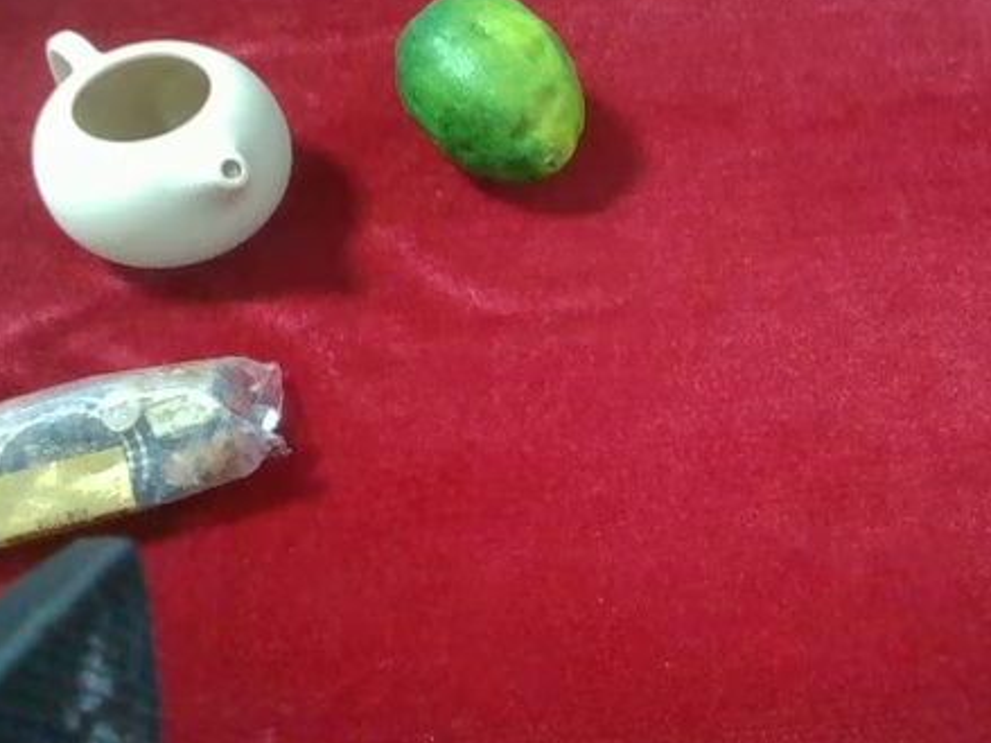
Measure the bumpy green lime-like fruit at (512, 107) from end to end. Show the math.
True size ≈ 7.8 cm
Endpoints: (425, 9), (564, 166)
Size in the image = √((564 - 425)² + (166 - 9)²) = 210 px
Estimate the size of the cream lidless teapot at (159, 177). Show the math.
True size ≈ 8.2 cm
Endpoints: (151, 266), (172, 42)
Size in the image = √((172 - 151)² + (266 - 42)²) = 225 px
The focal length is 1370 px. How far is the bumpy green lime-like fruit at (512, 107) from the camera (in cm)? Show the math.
Depth = focal length · true size / size in the image = 1370 · 7.8 / 210 = 50.9 cm
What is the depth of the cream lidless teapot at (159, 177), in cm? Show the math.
Depth = focal length · true size / size in the image = 1370 · 8.2 / 225 = 49.9 cm
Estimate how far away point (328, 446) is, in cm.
46.1
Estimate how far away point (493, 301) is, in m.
0.501
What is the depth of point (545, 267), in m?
0.511
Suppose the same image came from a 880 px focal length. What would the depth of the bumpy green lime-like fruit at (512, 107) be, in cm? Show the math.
Depth = focal length · true size / size in the image = 880 · 7.8 / 210 = 32.7 cm
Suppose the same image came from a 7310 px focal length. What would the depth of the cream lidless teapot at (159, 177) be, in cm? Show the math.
Depth = focal length · true size / size in the image = 7310 · 8.2 / 225 = 266.4 cm
